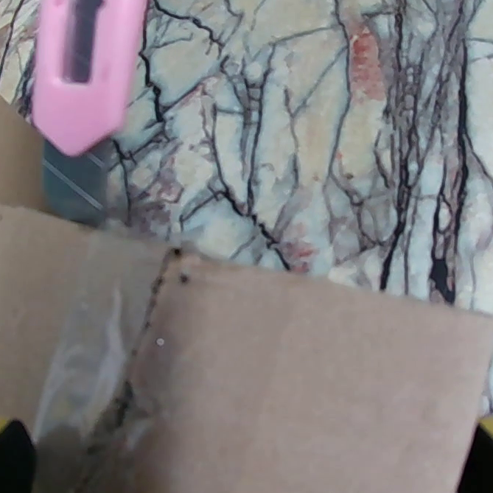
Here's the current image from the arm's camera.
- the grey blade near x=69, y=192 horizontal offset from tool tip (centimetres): left 9.9
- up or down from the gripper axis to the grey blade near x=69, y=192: down
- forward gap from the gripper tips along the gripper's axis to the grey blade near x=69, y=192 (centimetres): 22.1
